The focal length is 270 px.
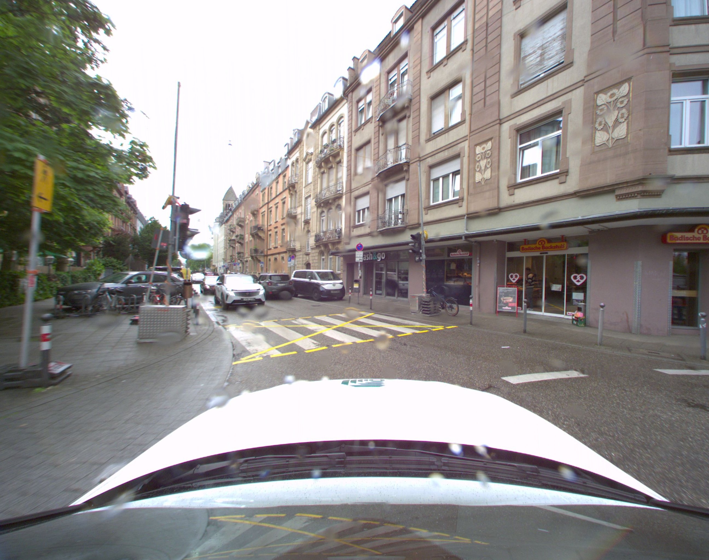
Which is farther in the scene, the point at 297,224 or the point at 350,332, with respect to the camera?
the point at 297,224

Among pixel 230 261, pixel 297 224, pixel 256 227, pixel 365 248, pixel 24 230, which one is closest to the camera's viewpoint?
pixel 24 230

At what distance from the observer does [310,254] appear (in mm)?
26088

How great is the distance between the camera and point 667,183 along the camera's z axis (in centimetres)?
729

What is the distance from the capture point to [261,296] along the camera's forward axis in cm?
1250

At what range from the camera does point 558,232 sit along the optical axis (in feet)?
28.5

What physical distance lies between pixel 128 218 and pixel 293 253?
18.0 metres

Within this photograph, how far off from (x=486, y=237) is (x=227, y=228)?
60895 millimetres

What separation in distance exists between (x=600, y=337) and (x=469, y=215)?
6.48 m

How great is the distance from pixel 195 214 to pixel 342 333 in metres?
4.76

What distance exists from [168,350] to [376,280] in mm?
15422

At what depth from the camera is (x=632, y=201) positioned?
7525 millimetres

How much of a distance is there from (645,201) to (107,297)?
16897 millimetres

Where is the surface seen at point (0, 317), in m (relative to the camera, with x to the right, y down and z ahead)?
(-10.73, 1.16, 7.92)

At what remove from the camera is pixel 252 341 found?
634 centimetres

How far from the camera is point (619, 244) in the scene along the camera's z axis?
765cm

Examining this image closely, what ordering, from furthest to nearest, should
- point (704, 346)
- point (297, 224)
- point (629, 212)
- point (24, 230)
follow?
point (297, 224)
point (24, 230)
point (629, 212)
point (704, 346)

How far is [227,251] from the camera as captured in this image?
228 ft

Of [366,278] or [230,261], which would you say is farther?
[230,261]

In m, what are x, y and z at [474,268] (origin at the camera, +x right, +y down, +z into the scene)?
(4.94, -0.42, 11.33)

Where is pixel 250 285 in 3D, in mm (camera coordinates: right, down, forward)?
(-5237, 348, 12755)

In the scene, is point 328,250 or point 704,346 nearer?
point 704,346

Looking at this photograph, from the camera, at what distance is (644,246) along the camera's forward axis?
732 centimetres
